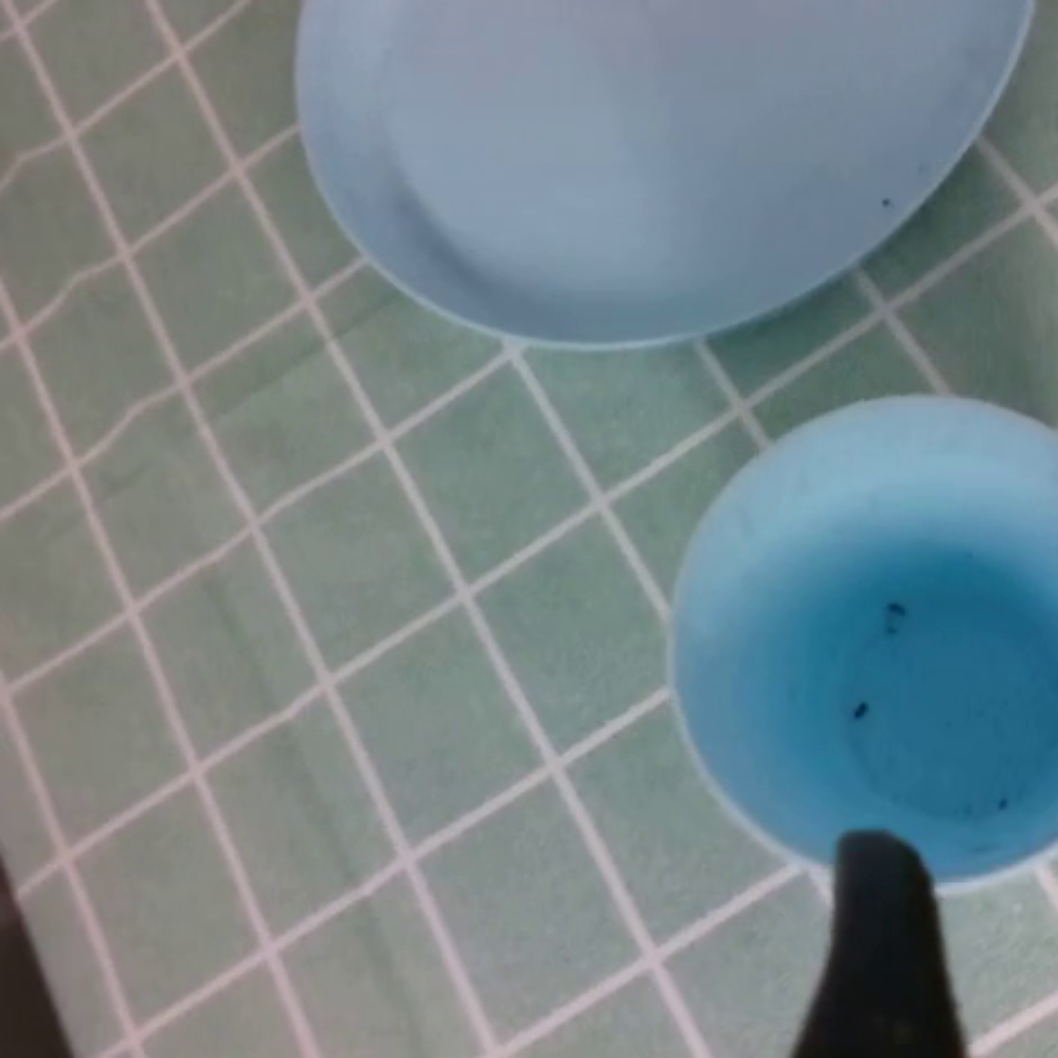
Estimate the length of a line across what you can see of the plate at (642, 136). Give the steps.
True size ~ 16.4 cm
Edge pixels: (314, 175), (946, 175)
Size in the image = 946 - 314 = 632 px
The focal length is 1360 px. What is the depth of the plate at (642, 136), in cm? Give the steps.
Depth = focal length * true size / size in the image = 1360 * 16.4 / 632 = 35.3 cm
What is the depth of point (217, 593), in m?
0.365
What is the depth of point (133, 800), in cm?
36.0
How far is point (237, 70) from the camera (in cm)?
40.1
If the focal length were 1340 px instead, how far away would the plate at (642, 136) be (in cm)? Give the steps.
Depth = focal length * true size / size in the image = 1340 * 16.4 / 632 = 34.8 cm
